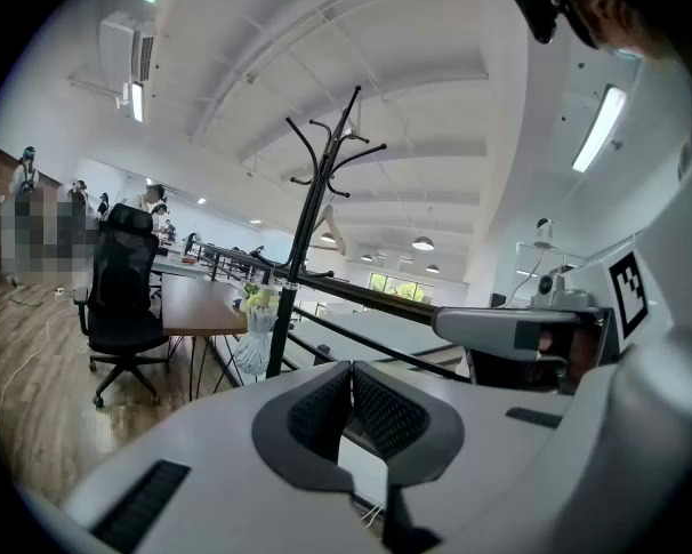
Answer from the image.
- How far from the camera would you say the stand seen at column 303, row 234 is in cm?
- The stand seen at column 303, row 234 sits about 53cm away.
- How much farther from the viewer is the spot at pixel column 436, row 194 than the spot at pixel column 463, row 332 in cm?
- 336cm behind.
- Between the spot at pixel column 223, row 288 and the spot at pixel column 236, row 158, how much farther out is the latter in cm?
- About 219cm.
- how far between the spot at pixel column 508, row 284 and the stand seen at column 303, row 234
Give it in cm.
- Estimated: 317cm.
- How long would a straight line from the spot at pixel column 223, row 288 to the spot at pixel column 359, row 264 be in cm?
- approx 440cm
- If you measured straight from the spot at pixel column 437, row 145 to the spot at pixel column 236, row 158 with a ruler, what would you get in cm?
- It's about 443cm.
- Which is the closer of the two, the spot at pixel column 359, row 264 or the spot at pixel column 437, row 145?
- It looks like the spot at pixel column 437, row 145 is nearer.
